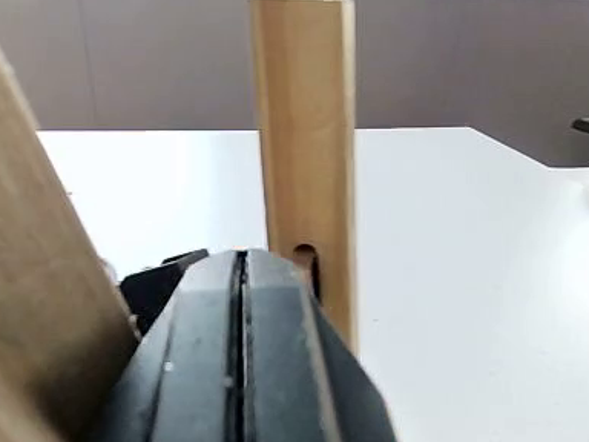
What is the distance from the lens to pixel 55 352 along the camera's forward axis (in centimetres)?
6.8

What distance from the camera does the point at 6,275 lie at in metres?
0.06

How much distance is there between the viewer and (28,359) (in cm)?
6.5

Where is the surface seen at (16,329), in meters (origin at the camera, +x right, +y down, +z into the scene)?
(-0.040, 0.016, 0.064)

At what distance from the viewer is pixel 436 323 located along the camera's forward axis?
0.37 metres

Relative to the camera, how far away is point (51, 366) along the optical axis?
0.07 metres

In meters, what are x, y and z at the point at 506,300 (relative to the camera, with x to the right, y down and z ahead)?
(0.176, 0.066, 0.404)

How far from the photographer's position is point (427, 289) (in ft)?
1.34

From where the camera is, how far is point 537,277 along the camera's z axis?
43.9 cm

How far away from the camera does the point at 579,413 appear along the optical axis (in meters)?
0.30

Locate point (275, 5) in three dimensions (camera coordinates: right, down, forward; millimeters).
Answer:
(-4, -47, 104)

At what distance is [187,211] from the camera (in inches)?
20.34

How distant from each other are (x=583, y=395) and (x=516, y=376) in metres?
0.04

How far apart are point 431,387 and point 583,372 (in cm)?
11.1
